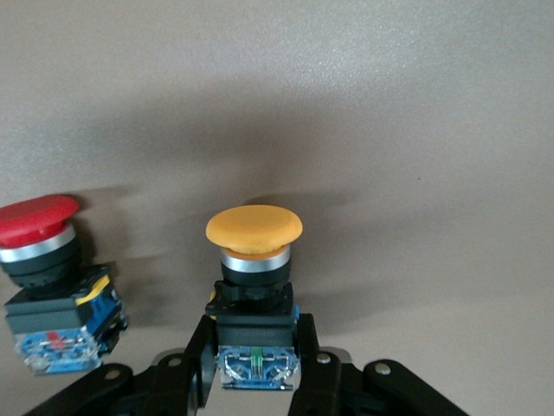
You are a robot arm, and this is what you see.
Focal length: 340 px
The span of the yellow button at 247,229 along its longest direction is 0.04 m.
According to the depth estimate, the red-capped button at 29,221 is 0.14 m from the camera.
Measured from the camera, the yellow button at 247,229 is 0.13 m away.
